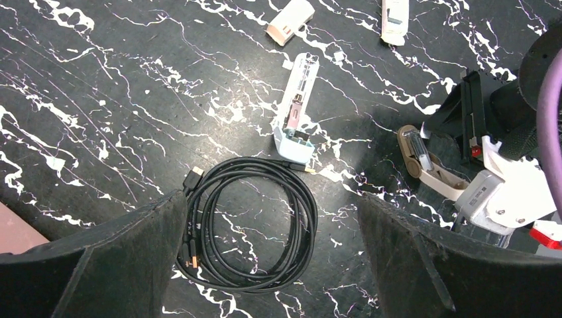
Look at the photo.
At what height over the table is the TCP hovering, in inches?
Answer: 7.4
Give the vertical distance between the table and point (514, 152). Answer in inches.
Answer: 5.6
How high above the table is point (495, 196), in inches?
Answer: 6.0
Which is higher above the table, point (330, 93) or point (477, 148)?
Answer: point (477, 148)
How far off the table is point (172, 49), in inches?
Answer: 0.0
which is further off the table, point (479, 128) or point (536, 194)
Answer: point (536, 194)
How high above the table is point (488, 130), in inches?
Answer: 5.2
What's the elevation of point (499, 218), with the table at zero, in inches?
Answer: 5.9
